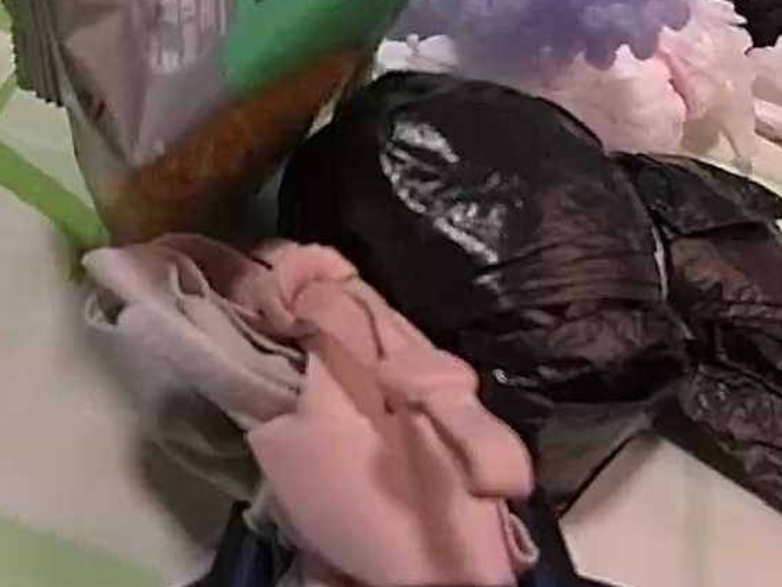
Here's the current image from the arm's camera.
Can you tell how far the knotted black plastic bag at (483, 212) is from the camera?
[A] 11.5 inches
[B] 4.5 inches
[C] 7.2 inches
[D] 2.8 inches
[B] 4.5 inches
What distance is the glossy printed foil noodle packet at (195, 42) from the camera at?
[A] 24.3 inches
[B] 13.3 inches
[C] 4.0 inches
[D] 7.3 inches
[C] 4.0 inches
